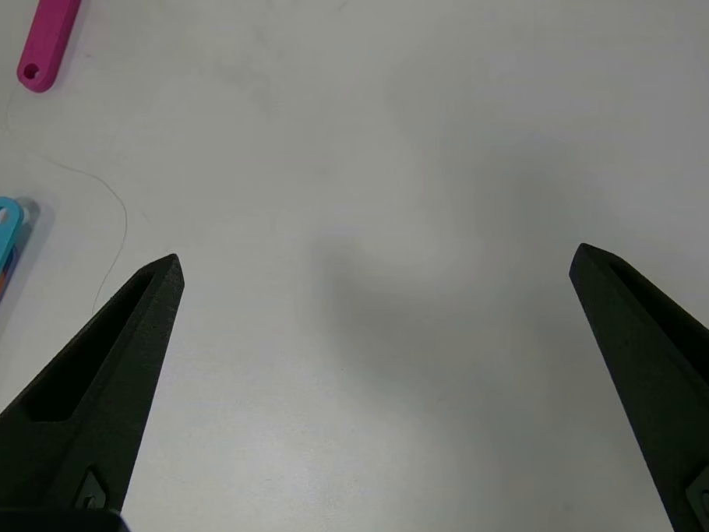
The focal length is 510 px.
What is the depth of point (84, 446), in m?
0.077
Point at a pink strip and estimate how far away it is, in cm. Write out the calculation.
Pixel: (51, 26)
Edge pixels: (28, 36), (64, 48)
Apparent span = √((64 - 28)² + (48 - 36)²) = 38 px
True span ≈ 2.0 cm
Depth = focal length · true span / apparent span = 510 · 2.0 / 38 = 26.8 cm
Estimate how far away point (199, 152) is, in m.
0.261
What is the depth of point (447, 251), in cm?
24.1
